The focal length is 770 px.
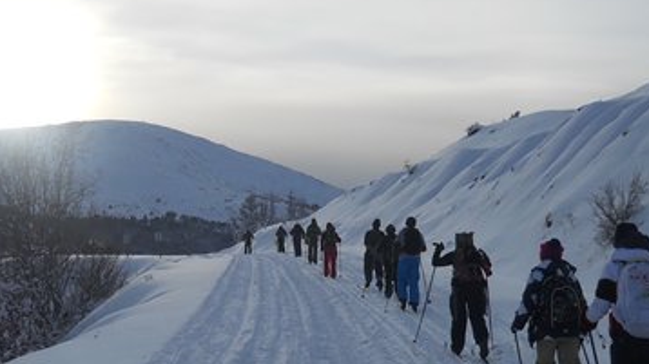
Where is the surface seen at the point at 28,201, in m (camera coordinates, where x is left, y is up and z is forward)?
(11.43, -0.77, 29.62)

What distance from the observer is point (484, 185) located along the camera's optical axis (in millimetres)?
50799

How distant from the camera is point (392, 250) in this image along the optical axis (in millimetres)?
18822

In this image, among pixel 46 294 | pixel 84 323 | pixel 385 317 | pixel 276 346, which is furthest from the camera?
pixel 46 294

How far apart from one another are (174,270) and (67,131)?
8099mm

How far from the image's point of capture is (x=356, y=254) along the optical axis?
38.1 meters

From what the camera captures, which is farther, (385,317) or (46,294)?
(46,294)

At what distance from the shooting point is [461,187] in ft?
183

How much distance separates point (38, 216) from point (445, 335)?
2088cm

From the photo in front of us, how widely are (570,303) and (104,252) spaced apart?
27604mm

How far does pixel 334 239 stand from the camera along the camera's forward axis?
25290 mm

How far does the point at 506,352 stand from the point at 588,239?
1711 cm

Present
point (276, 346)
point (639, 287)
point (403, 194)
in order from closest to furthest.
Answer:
point (639, 287) < point (276, 346) < point (403, 194)

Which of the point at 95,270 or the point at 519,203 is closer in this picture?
the point at 95,270

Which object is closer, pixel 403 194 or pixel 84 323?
pixel 84 323

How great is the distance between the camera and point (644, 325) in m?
6.15

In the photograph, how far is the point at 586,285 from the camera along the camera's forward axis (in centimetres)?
2304

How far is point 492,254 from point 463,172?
2761cm

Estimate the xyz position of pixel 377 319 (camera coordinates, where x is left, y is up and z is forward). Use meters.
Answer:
(-1.07, -2.76, 15.45)

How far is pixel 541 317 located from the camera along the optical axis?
25.6 feet

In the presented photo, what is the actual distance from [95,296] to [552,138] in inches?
1129

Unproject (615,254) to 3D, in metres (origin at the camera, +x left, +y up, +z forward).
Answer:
(-2.40, -0.60, 6.43)

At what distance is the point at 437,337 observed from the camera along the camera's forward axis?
13.2 m
